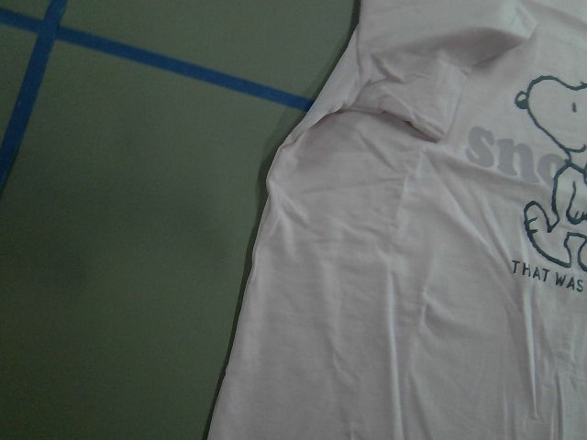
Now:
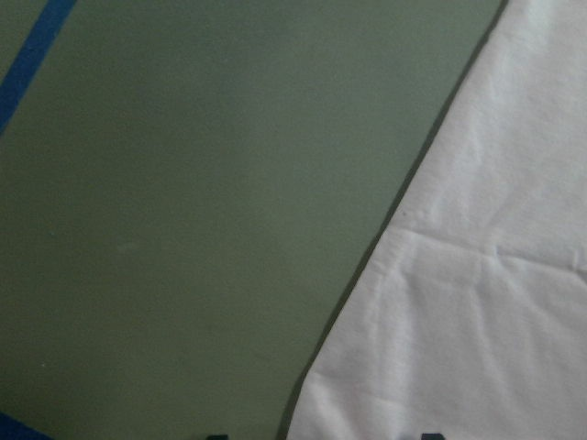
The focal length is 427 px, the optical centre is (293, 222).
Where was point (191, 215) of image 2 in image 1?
out of view
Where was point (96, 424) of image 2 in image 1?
out of view
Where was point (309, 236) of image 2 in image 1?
out of view
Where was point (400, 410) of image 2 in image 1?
out of view
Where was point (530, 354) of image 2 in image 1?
out of view
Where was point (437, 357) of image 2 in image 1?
out of view
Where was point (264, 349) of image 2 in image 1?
out of view
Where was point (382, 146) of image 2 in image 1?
out of view
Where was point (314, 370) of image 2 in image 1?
out of view
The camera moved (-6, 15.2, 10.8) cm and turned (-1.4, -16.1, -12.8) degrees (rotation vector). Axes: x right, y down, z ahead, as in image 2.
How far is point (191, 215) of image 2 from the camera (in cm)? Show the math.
In image 1: out of view, so can't triangulate
Estimated depth ≈ 15.9 cm
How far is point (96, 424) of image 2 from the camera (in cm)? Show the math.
In image 1: out of view, so can't triangulate
Estimated depth ≈ 15.4 cm
